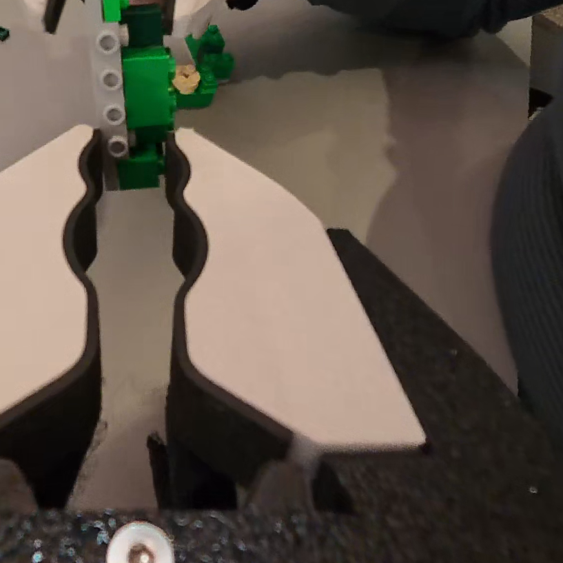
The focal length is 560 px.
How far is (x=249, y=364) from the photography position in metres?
0.077

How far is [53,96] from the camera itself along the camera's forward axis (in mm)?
259

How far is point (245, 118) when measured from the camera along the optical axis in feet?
0.998

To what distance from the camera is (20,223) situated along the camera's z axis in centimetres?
8.7

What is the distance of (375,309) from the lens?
89mm

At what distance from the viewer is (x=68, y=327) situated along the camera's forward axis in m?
0.074

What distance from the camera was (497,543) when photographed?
0.068 meters

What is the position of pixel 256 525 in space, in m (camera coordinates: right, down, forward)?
(-0.004, 0.022, 0.058)

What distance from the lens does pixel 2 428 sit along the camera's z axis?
0.205 ft

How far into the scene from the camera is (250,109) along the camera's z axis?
30.9cm
